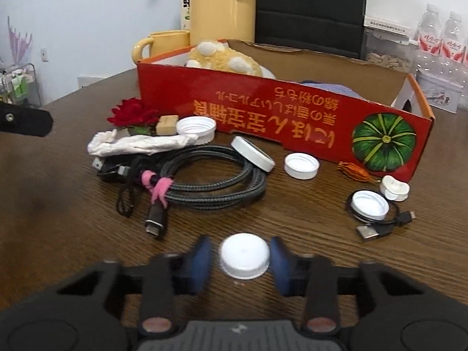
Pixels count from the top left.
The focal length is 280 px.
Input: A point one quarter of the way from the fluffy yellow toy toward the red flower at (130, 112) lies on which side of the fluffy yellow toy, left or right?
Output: left
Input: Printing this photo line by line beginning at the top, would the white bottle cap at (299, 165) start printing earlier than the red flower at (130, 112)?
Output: no
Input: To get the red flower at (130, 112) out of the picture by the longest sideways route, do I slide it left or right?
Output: right
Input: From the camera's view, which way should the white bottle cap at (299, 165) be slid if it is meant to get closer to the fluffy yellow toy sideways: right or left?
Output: left
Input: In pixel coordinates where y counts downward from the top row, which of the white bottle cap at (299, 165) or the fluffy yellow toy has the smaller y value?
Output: the fluffy yellow toy
